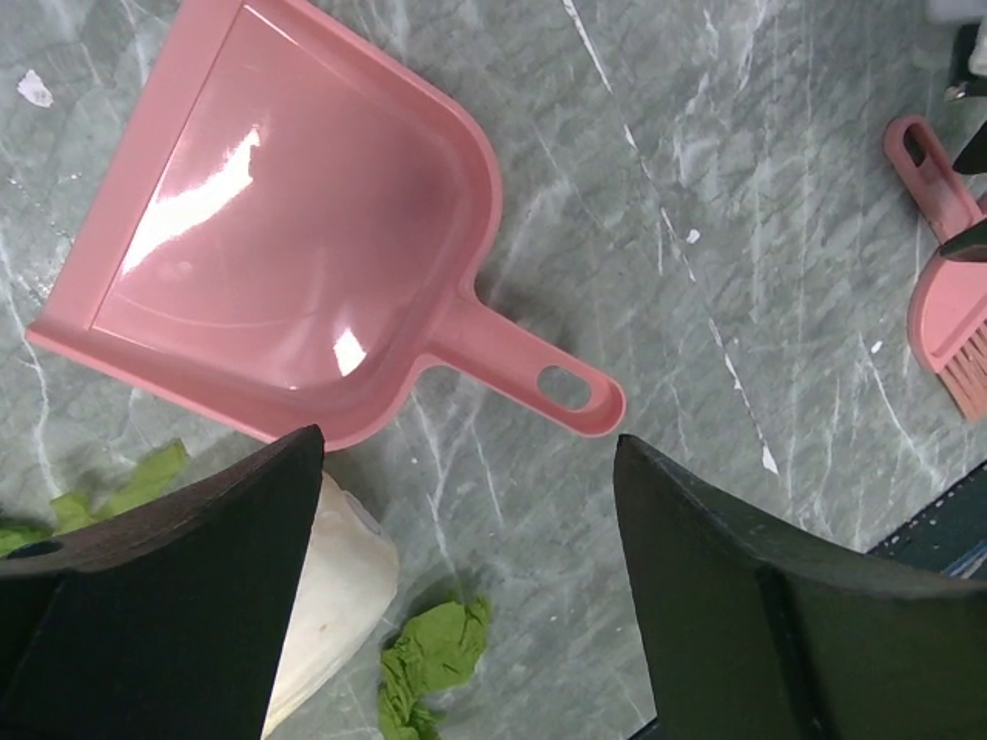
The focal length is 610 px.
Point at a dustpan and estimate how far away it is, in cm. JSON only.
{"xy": [286, 238], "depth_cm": 22.7}
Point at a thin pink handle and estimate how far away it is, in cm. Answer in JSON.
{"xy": [478, 343], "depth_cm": 22.9}
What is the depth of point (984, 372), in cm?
36.8
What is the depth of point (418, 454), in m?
0.27
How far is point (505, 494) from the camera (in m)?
0.29
